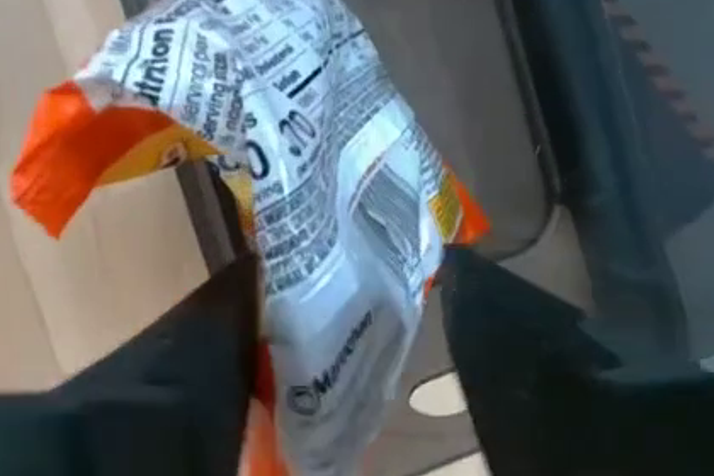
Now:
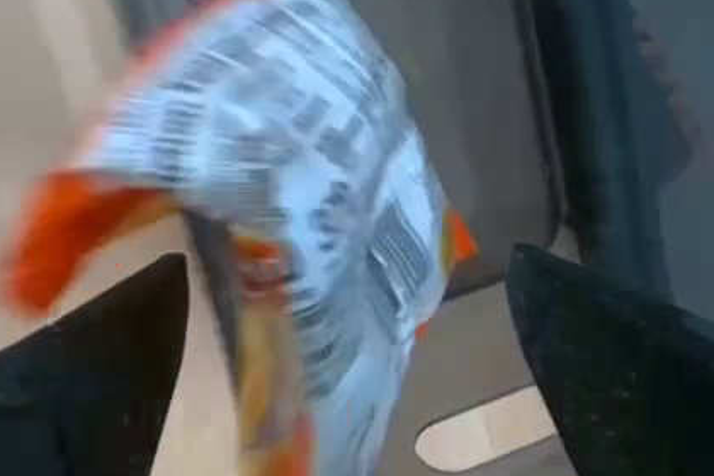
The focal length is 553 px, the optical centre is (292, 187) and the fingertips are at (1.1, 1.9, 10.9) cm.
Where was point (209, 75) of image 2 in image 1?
[185, 10]
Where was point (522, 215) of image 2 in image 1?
[521, 193]
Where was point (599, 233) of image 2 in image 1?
[592, 207]
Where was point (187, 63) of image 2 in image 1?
[169, 7]
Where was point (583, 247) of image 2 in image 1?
[580, 222]
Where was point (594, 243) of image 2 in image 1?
[589, 218]
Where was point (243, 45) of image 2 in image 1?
out of view
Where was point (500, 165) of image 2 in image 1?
[494, 148]
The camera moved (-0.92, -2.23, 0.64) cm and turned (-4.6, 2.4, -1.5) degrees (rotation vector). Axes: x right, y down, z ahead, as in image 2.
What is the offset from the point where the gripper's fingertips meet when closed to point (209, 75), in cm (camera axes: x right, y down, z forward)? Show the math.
Same point in image 1: (185, 10)
Lens distortion: small
Without the rotation = (185, 10) rotated by (4.6, -2.4, 1.5) degrees = (163, -45)
Parallax in y = -45 - 75 = -120 px
Pixels from centre = -45 - 187 = -232 px
Depth = (focal length × move down - pixels from centre × move ahead) / parallax = (553 × (-2.23) - (-232) × 0.64) / (-120) = (-1233.19 - (-148.48)) / (-120) = -1084.71 / (-120) = 9.0 cm
Right of the camera = (x - centre x) × depth / focal length = (209 - 292) × 9.0 / 553 = -1.4 cm
Down from the camera = (y - centre y) × depth / focal length = (75 - 187) × 9.0 / 553 = -1.8 cm
From the fingertips = (right, down, depth) - fingertips = (-1.4, -1.8, 9.0) - (1.1, 1.9, 10.9) = (-2.5, -3.7, -1.9) cm
Between the fingers? no
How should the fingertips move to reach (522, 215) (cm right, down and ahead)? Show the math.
Same point in image 1: (521, 193)
Lens distortion: small
Without the rotation = (521, 193) rotated by (4.6, -2.4, 1.5) degrees = (495, 154)
Parallax in y = 154 - 215 = -61 px
Pixels from centre = 154 - 187 = -33 px
Depth = (focal length × move down - pixels from centre × move ahead) / parallax = (553 × (-2.23) - (-33) × 0.64) / (-61) = (-1233.19 - (-21.12)) / (-61) = -1212.07 / (-61) = 19.9 cm
Right of the camera = (x - centre x) × depth / focal length = (522 - 292) × 19.9 / 553 = 8.3 cm
Down from the camera = (y - centre y) × depth / focal length = (215 - 187) × 19.9 / 553 = 1.0 cm
From the fingertips = (right, down, depth) - fingertips = (8.3, 1.0, 19.9) - (1.1, 1.9, 10.9) = (7.2, -0.9, 9.0) cm
Between the fingers? no
